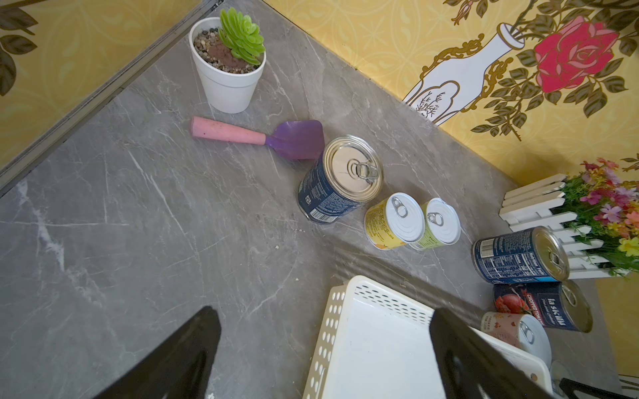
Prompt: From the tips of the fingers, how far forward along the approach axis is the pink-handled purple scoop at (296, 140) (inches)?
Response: 12.2

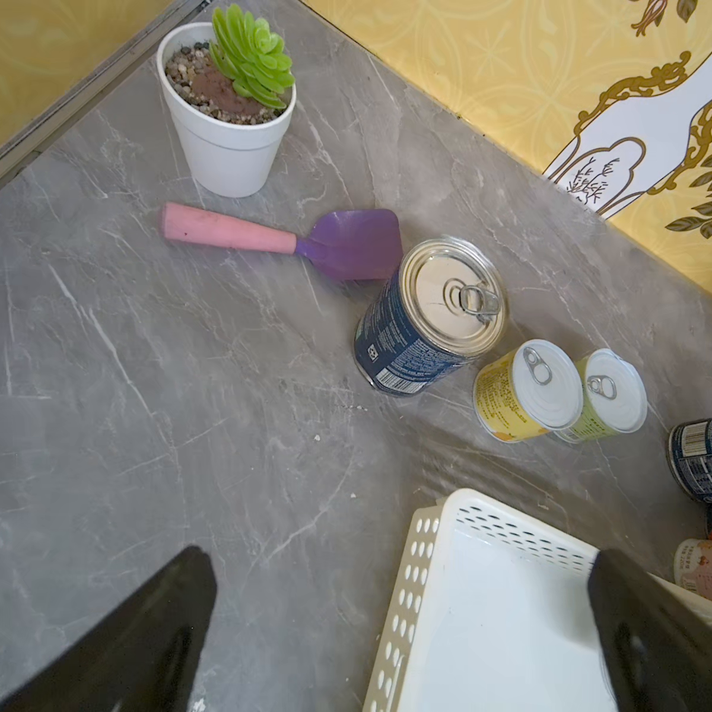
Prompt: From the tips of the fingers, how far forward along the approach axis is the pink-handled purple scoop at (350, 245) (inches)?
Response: 12.1

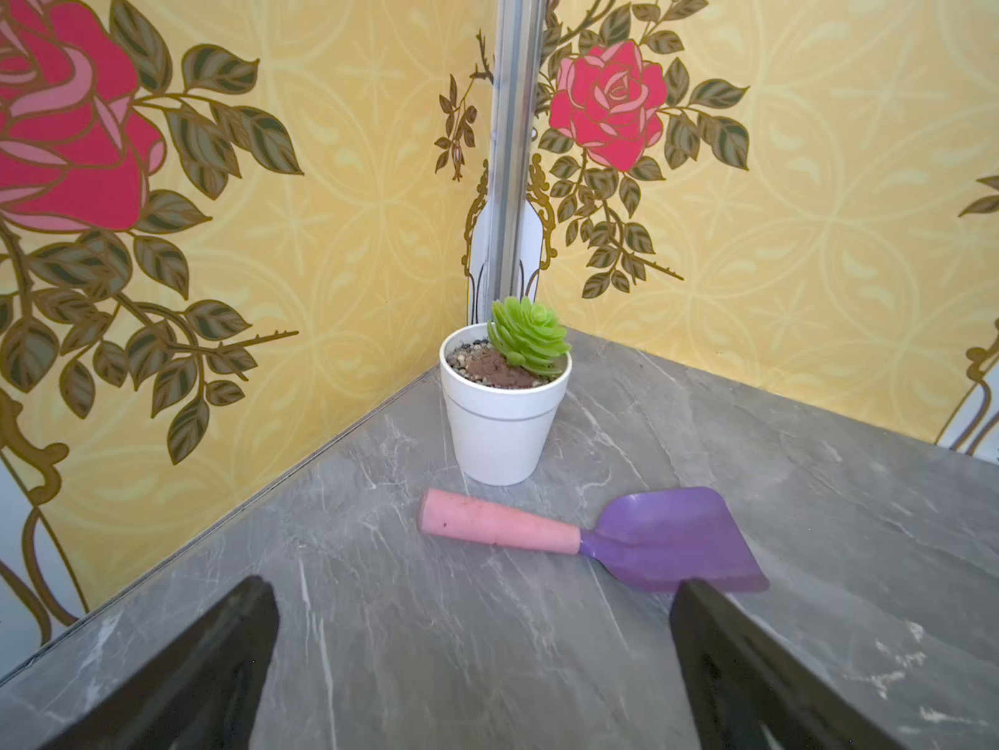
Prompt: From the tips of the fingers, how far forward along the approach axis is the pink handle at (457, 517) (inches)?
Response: 4.9

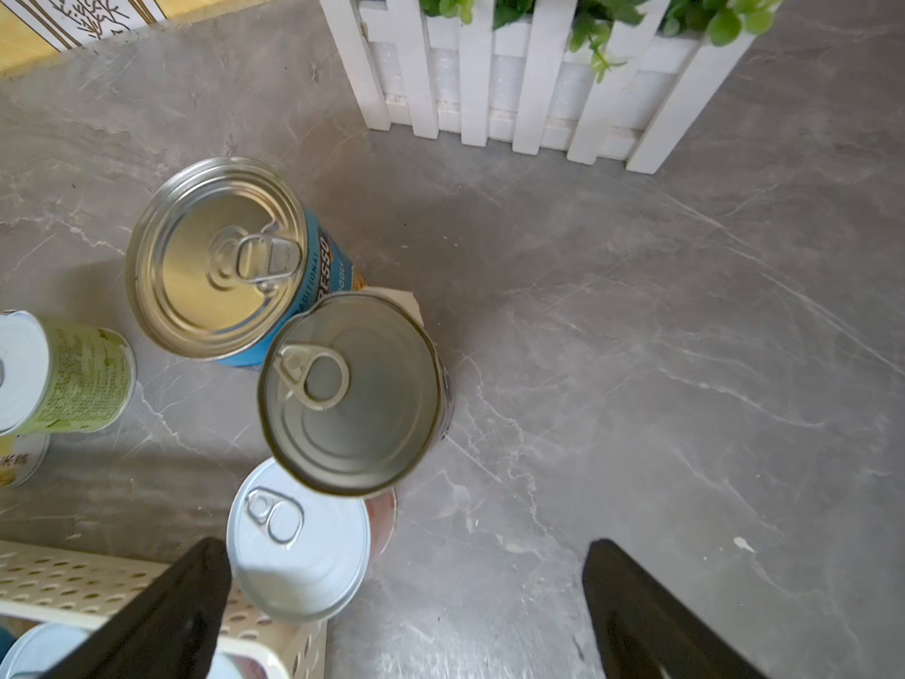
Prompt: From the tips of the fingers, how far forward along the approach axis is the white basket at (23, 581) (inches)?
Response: 3.0

